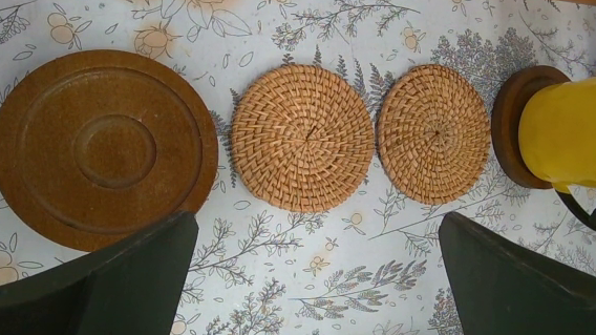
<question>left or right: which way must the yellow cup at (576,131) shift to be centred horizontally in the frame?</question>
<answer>left</answer>
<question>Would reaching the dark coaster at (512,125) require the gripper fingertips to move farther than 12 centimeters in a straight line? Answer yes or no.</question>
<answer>yes</answer>
